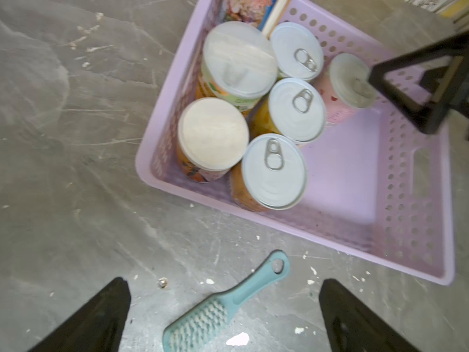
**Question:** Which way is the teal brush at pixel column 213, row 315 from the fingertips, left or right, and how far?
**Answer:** 0.3 inches left

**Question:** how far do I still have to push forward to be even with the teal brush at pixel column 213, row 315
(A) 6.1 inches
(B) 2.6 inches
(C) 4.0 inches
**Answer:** (B)

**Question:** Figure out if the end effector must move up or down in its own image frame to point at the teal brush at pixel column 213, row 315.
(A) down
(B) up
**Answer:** (A)

